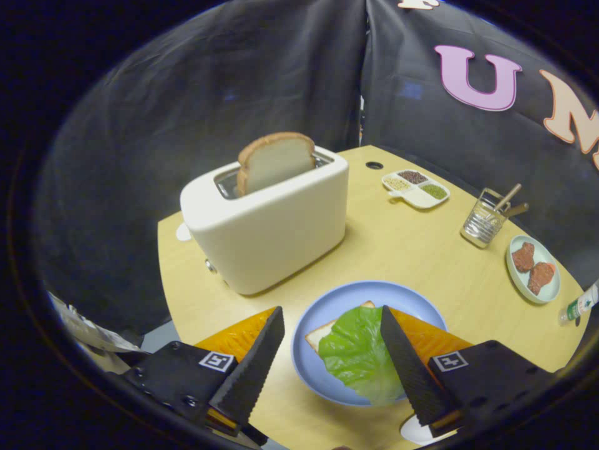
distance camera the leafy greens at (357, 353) 6.5 inches
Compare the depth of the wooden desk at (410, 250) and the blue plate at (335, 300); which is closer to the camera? The blue plate
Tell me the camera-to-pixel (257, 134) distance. 24.5 inches
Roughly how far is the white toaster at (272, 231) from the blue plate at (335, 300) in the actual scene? 5.3 inches
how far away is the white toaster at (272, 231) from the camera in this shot 8.9 inches
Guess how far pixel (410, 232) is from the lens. 14.3 inches
